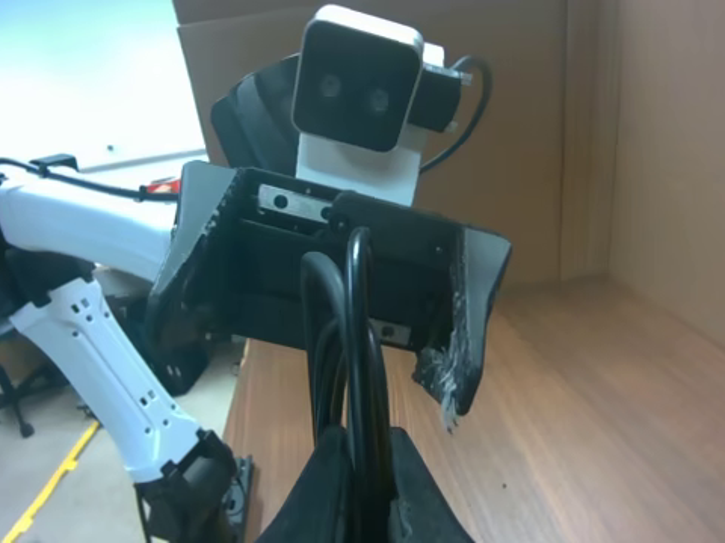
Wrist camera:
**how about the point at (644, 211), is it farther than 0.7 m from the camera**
Yep.

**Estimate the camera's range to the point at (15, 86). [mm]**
About 2158 mm.

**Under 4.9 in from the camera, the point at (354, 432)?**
Yep.

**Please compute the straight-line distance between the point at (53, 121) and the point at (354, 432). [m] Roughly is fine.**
About 2.65 m.

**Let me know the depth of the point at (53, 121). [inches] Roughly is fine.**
About 87 in.

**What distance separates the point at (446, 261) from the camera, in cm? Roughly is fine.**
About 20 cm.

